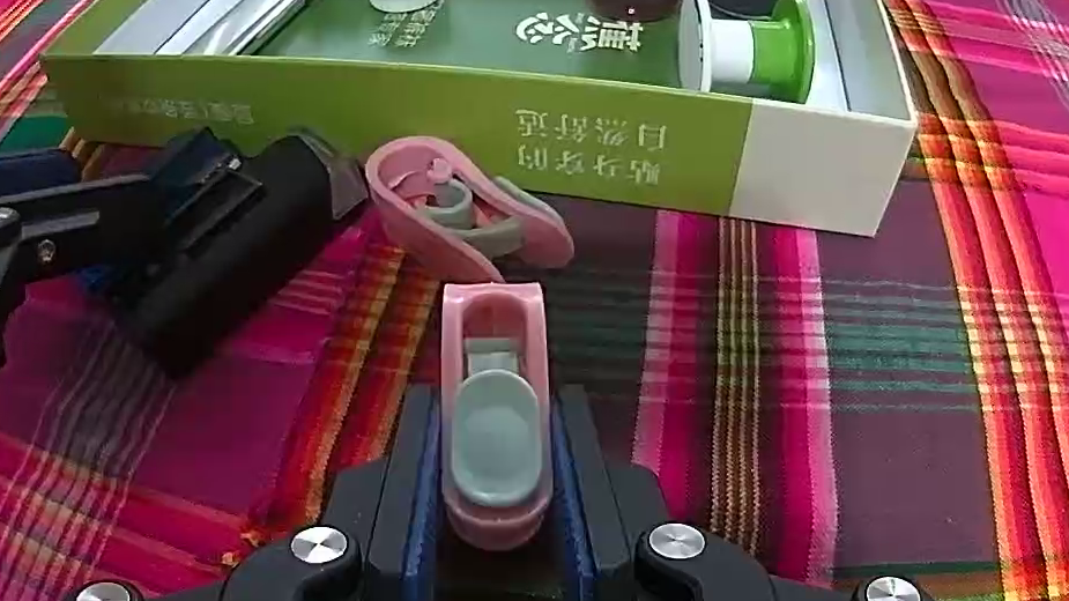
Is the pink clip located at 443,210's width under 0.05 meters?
yes
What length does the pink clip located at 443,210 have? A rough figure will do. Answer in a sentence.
I'd put the pink clip located at 443,210 at 0.04 meters.
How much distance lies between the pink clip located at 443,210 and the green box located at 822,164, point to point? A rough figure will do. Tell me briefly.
Looks like 0.08 meters.
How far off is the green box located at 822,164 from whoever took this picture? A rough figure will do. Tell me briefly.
Close to 0.14 meters.
